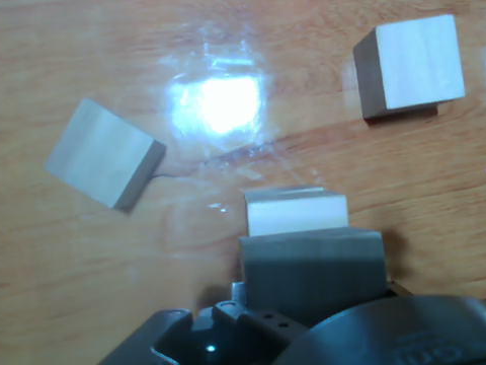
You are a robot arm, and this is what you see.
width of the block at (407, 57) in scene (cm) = 7.5
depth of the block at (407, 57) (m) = 0.333
